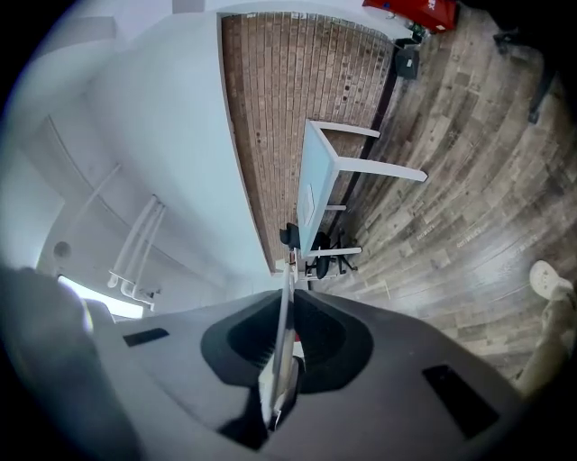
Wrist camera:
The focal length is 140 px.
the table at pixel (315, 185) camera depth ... 873 mm.
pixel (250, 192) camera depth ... 1817 mm.
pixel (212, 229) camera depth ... 2258 mm.
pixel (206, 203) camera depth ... 1736 mm.
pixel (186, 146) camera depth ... 1067 mm.
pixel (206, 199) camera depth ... 1682 mm.
